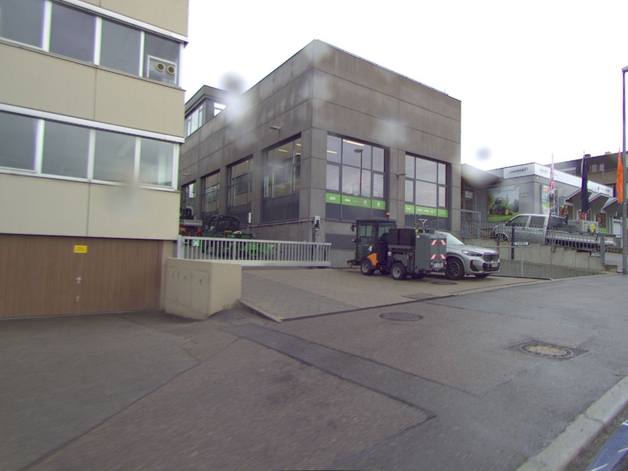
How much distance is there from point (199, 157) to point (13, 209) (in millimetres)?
17574

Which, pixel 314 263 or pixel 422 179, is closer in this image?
pixel 314 263

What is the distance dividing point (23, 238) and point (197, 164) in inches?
700

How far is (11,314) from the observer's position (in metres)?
10.3

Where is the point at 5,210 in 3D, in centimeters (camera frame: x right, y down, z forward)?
(-791, -61, 1017)

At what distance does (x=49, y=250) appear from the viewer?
1080 centimetres

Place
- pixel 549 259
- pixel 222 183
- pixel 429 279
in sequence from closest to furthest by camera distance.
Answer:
pixel 429 279
pixel 549 259
pixel 222 183

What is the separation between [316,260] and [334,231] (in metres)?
1.57

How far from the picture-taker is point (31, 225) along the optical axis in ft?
34.4

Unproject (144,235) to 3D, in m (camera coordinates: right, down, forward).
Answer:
(-5.16, 0.00, 12.04)

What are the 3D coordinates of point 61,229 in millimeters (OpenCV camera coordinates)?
(-6936, -170, 10858)

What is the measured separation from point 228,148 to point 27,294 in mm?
14166

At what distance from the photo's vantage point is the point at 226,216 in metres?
19.1

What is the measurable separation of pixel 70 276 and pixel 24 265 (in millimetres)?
1098

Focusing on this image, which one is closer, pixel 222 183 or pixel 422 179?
pixel 422 179

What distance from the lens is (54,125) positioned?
12792mm

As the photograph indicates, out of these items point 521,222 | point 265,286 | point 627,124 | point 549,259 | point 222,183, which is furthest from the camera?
point 222,183

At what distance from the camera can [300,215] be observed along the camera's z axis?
52.5 ft

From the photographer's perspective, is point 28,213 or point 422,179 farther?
point 422,179

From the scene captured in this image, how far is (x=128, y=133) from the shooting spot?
38.9ft

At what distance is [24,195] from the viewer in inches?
410

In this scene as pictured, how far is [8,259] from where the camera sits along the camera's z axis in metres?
10.3

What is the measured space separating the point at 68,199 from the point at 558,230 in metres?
20.0
